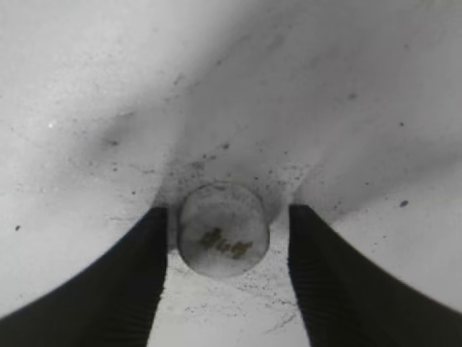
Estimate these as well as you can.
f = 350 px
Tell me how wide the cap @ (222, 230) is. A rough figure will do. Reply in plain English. It measures about 3 centimeters.
